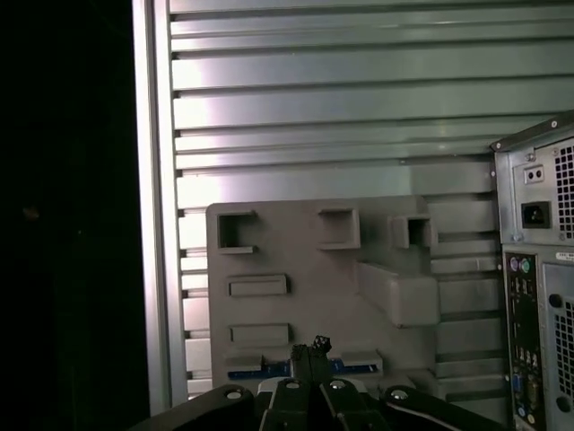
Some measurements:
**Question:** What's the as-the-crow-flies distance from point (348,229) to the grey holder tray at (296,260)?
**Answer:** roughly 5.9 cm

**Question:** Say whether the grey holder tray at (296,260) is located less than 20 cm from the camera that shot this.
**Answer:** no

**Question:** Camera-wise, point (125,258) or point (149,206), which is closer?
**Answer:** point (149,206)

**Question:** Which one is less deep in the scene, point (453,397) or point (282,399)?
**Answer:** point (282,399)

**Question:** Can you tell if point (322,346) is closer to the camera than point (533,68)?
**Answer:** yes

